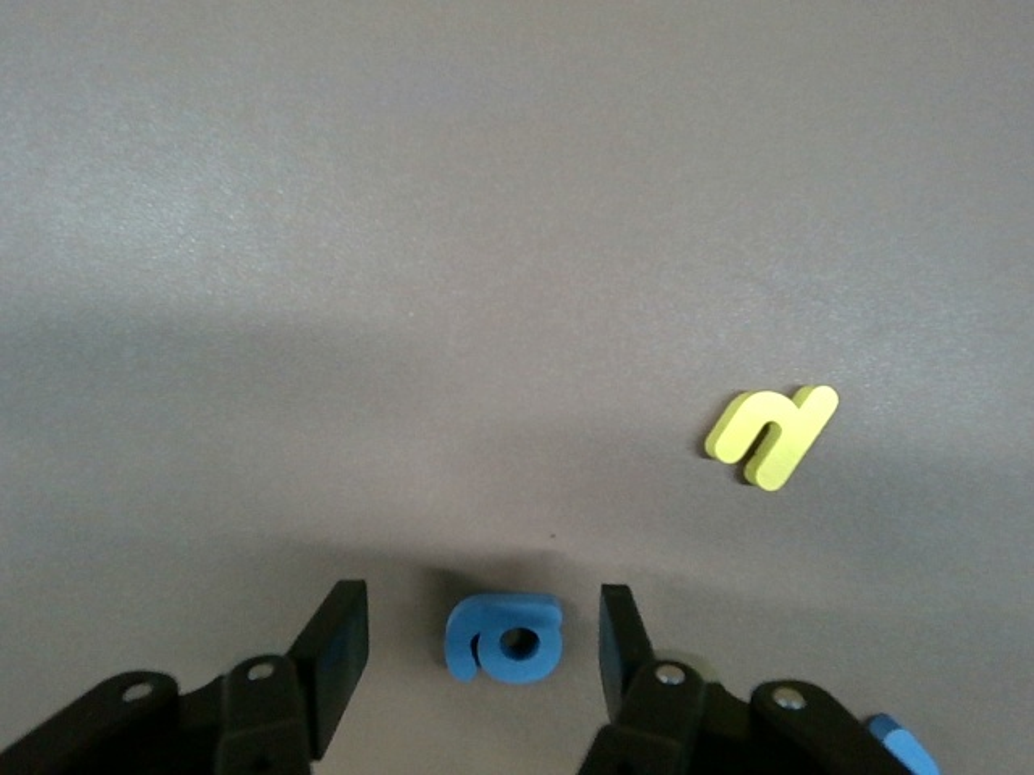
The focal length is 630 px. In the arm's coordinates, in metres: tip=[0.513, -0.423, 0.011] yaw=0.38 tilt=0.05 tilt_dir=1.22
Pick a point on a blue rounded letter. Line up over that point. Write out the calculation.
Blue rounded letter: pixel (504, 635)
Where the gripper would land: (484, 614)
Offset right in the image ≈ 0.006 m
Offset up in the image ≈ -0.009 m
Image right, in the arm's axes = (cos(yaw), sin(yaw)) = (cos(0.38), sin(0.38)) = (0.929, 0.371)
Image up, in the arm's axes = (-sin(yaw), cos(yaw)) = (-0.371, 0.929)
Move = offset right * image right + offset up * image up = 0.006 * (0.929, 0.371) + (-0.009) * (-0.371, 0.929) = (0.009, -0.006) m
New position = tip + move = (0.513, -0.423) + (0.009, -0.006) = (0.522, -0.429) m
Distance to move = sqrt(0.009^2 + (-0.006)^2) = 0.011 m
Lined up before the move (within 0.02 m)? 0.011 < 0.02, so yes
